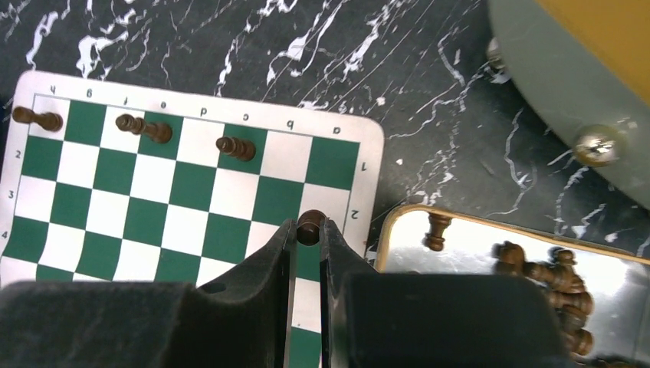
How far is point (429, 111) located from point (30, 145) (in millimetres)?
348

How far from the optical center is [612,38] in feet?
0.441

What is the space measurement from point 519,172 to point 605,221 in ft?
0.217

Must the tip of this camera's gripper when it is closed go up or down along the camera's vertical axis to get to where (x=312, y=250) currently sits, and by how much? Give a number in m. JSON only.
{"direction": "down", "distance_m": 0.031}

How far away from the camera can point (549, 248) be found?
0.231 m

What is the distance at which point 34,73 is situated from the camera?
0.298 metres

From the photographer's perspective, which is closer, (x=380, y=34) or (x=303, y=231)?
(x=303, y=231)

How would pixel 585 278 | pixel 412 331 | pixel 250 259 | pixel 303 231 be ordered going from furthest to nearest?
pixel 585 278, pixel 303 231, pixel 250 259, pixel 412 331

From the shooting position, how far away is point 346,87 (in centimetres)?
25.8

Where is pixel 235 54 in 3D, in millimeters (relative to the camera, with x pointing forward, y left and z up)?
(272, 74, 109)

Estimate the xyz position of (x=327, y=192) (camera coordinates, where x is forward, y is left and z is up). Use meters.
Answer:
(0.258, -0.002, -0.004)

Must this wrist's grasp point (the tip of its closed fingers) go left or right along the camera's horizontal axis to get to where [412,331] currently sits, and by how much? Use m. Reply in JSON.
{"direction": "right", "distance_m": 0.016}

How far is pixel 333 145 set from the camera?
0.845ft

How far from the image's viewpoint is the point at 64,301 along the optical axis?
33 mm

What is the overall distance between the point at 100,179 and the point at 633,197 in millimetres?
392

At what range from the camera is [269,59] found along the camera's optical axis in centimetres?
26.8

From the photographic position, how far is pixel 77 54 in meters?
0.293

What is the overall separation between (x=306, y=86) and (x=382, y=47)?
0.066 meters

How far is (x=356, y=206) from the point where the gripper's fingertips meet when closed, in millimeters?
109

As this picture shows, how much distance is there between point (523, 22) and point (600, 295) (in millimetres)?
191

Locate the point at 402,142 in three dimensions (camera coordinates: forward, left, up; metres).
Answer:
(0.252, -0.058, 0.034)

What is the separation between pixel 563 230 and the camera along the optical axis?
23.4cm

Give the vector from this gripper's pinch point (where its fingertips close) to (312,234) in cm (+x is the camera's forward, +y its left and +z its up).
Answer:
(0.3, -0.2, -0.4)

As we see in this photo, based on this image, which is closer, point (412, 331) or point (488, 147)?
point (412, 331)

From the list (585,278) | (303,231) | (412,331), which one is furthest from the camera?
(585,278)

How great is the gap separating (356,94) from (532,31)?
0.399 feet

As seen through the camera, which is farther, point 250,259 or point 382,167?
point 382,167
